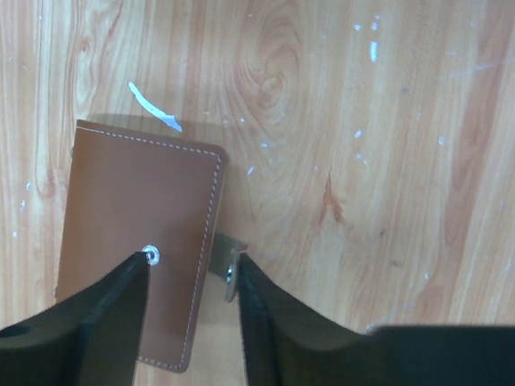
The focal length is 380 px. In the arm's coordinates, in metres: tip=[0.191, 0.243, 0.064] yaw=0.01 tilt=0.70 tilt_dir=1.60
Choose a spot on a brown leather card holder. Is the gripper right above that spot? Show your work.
Brown leather card holder: at (146, 177)
Going straight down, the gripper lands at: (191, 254)
Error right in the picture ≈ -0.020 m
Error up in the picture ≈ 0.031 m
Picture right, in the arm's axes = (cos(yaw), sin(yaw)) = (cos(0.01), sin(0.01)) = (1.000, 0.010)
Picture up, in the arm's axes = (-sin(yaw), cos(yaw)) = (-0.010, 1.000)
Move = error right × picture right + error up × picture up = -0.020 × (1.000, 0.010) + 0.031 × (-0.010, 1.000) = (-0.020, 0.031) m
New position = tip + move = (0.191, 0.243) + (-0.020, 0.031) = (0.171, 0.274) m
Distance to move = √((-0.020)² + 0.031²) = 0.037 m
Lined up (within 0.02 m)? 0.037 ≥ 0.02, so no
